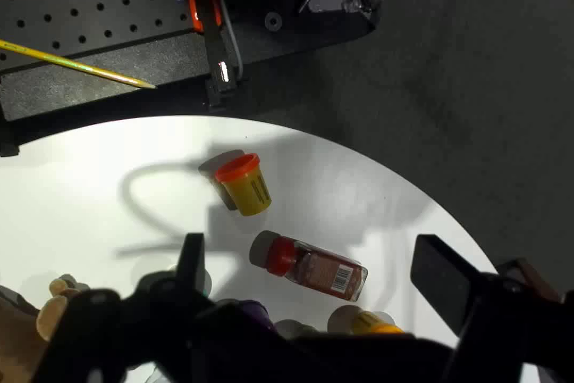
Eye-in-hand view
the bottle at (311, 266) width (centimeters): 4
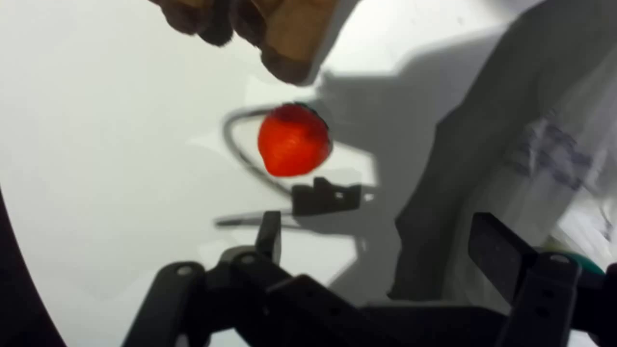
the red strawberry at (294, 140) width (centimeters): 4
